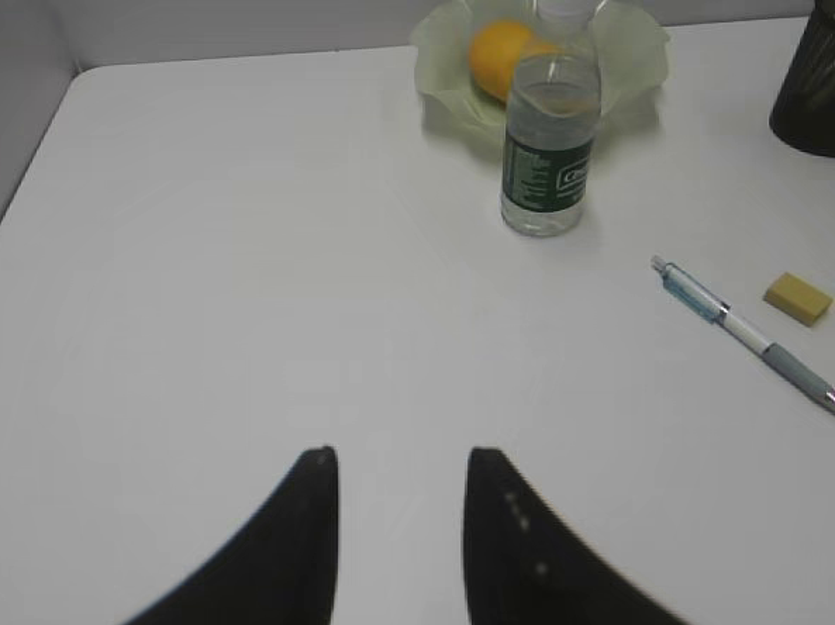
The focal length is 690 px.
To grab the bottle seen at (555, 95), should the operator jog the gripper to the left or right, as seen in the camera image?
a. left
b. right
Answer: b
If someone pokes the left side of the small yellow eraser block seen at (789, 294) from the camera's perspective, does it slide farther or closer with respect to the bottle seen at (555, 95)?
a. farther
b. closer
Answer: a
